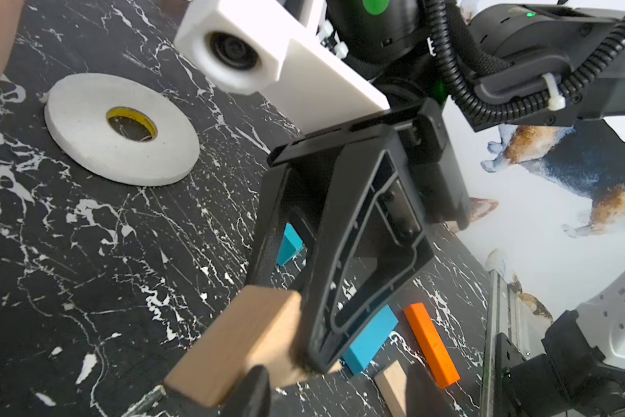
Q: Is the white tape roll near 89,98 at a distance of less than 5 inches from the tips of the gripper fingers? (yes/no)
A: no
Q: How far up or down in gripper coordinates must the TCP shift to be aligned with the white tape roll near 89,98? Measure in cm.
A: up 2.8 centimetres
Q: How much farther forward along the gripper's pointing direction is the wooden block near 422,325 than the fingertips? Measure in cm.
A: 22.2 centimetres
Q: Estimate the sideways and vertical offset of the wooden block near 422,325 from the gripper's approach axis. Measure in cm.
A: right 10.0 centimetres and down 22.1 centimetres
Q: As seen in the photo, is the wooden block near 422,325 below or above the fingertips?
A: above
